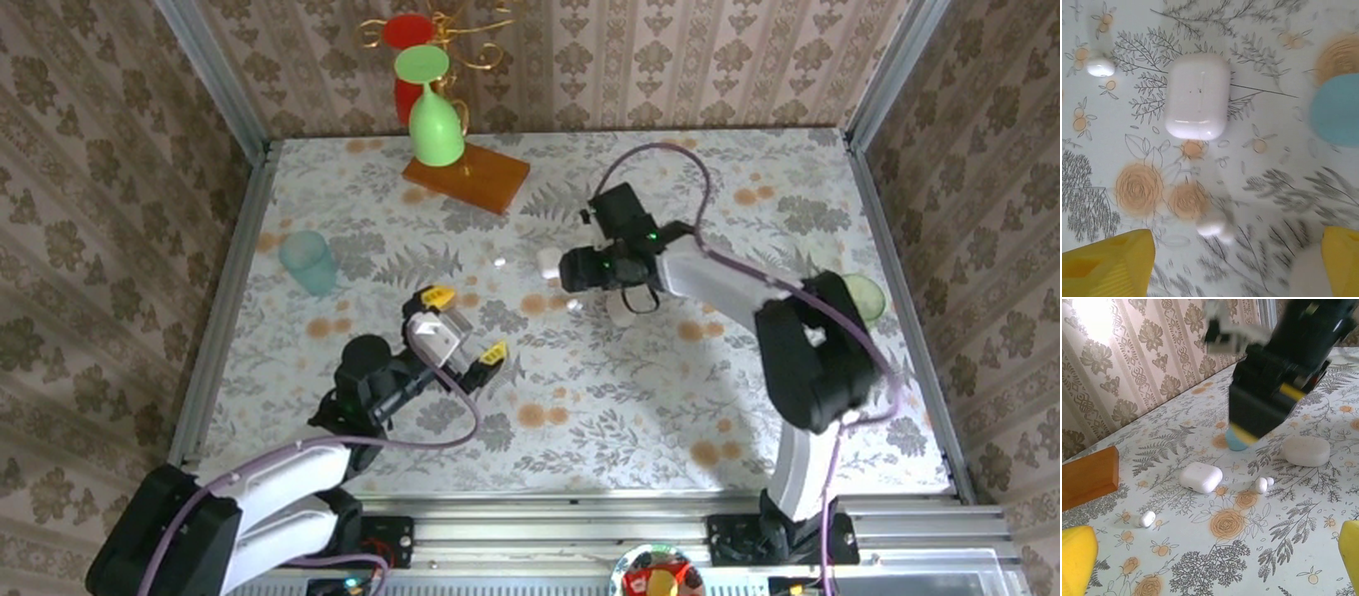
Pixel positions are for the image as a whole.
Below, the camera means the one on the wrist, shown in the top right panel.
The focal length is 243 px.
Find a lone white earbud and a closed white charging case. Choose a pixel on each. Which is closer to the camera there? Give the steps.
Lone white earbud: at (1100, 66), depth ~ 18.7 cm
Closed white charging case: at (1197, 96), depth ~ 15.7 cm
Comparison: 15.7 < 18.7
Answer: closed white charging case
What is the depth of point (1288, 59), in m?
0.168
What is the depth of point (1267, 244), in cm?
16.0
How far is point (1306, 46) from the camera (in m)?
0.166
